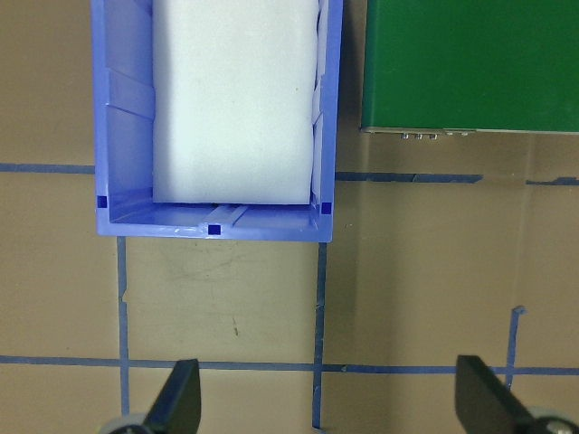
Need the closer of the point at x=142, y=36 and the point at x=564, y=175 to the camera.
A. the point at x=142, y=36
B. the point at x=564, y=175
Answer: A. the point at x=142, y=36
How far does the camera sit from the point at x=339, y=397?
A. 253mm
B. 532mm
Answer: B. 532mm
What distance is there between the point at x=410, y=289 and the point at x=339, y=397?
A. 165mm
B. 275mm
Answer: A. 165mm
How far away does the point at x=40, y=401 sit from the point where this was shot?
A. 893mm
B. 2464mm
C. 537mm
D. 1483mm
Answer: C. 537mm
